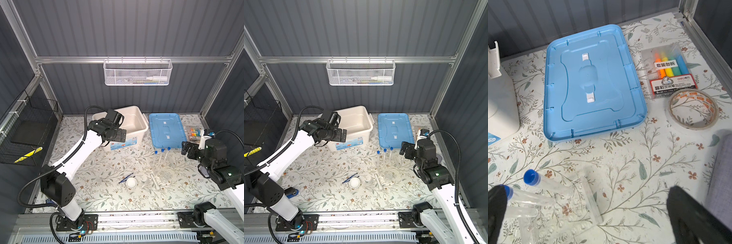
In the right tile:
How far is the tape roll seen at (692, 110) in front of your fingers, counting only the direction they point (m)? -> 0.241
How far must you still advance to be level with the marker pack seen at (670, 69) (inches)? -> 12.6
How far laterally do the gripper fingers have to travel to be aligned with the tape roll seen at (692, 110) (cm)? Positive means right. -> 22.7
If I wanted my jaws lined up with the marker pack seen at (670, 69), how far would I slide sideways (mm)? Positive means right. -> 202
